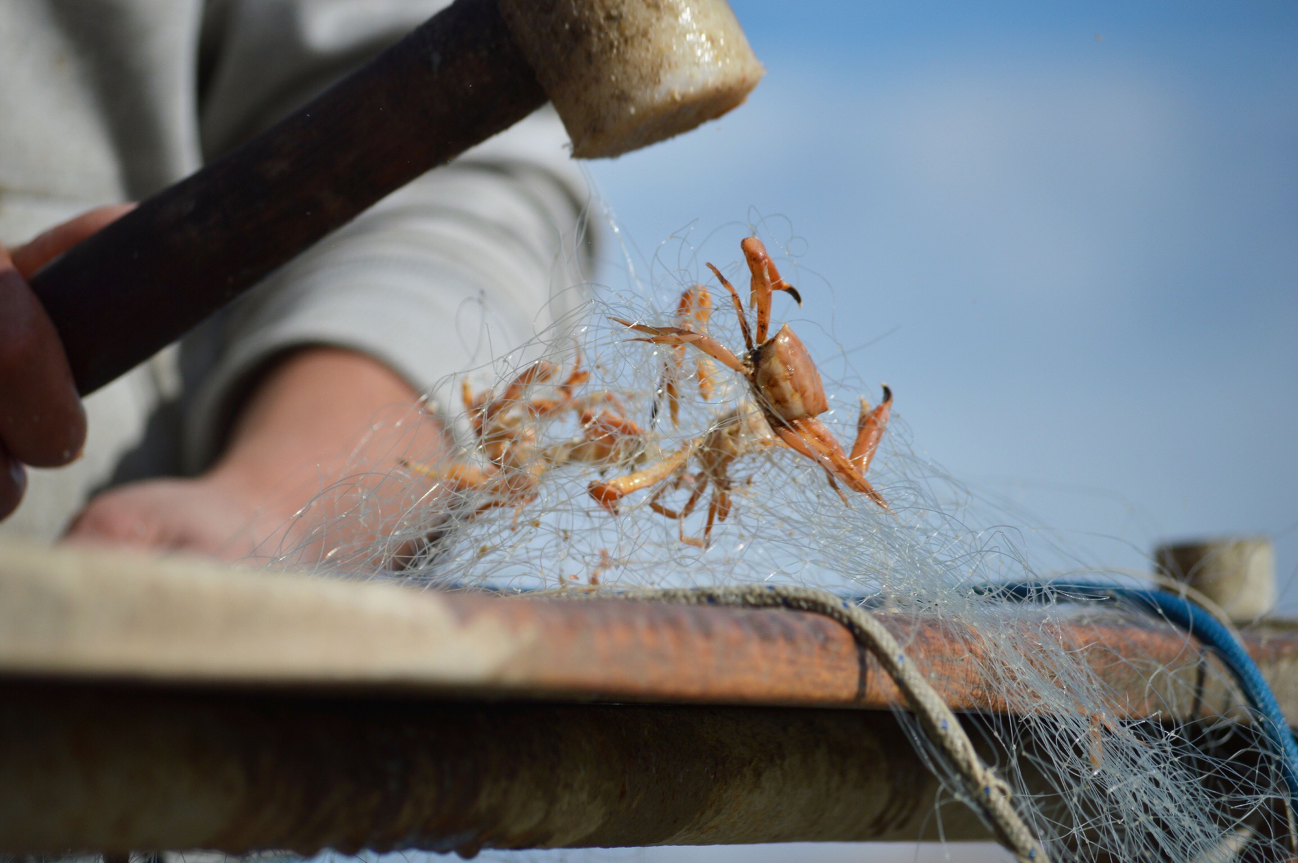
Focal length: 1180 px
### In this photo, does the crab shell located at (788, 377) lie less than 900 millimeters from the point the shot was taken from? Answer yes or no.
yes

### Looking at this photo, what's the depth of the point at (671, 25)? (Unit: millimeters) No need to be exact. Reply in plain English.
The depth is 372 millimeters.

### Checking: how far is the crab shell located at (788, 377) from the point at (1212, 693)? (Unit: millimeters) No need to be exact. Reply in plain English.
I get 177 millimeters.

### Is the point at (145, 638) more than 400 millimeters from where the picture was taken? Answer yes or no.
no

